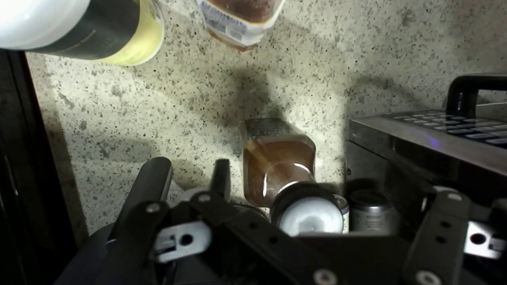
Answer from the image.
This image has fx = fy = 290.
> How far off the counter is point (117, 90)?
~0.0 centimeters
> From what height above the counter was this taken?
~35.7 centimeters
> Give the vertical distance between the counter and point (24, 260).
~5.9 centimeters
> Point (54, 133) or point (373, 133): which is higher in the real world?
Point (373, 133)
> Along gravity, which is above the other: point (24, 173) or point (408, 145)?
Point (408, 145)
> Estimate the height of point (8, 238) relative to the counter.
~5.8 centimeters
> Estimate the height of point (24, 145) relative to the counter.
~1.8 centimeters
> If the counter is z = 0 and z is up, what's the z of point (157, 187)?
~9.0 centimeters
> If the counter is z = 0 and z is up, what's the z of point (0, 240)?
~5.8 centimeters
